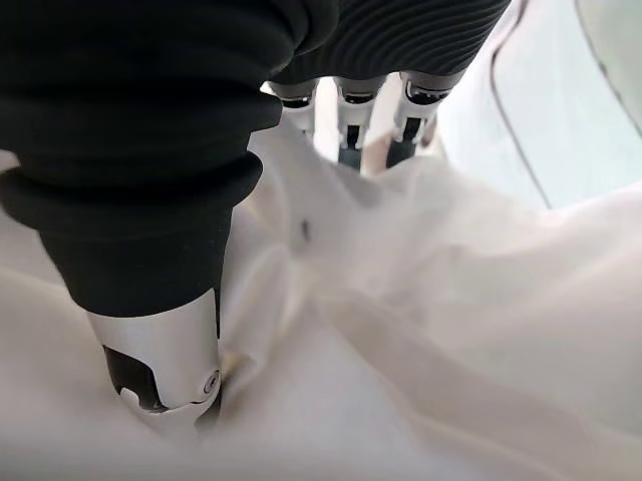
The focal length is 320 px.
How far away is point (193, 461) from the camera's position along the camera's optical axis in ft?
0.291

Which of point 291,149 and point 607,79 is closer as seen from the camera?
point 291,149

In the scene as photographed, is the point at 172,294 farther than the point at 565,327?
No

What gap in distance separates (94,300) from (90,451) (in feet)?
0.168

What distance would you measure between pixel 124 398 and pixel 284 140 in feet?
0.327

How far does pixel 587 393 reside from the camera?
10.4 centimetres

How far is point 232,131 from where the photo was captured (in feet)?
0.171

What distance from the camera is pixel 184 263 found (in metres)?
0.060

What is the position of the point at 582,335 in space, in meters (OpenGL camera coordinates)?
(0.097, -0.029, -0.112)

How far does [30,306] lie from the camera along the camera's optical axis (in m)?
0.094

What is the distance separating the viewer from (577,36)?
0.521 metres

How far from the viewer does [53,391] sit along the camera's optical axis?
85 millimetres

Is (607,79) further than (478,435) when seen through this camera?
Yes

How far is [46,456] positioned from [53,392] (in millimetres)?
17

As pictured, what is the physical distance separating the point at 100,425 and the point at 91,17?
0.301 ft

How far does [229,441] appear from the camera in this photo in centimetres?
8.9

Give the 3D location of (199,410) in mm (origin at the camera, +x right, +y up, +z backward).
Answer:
(-29, -41, -83)
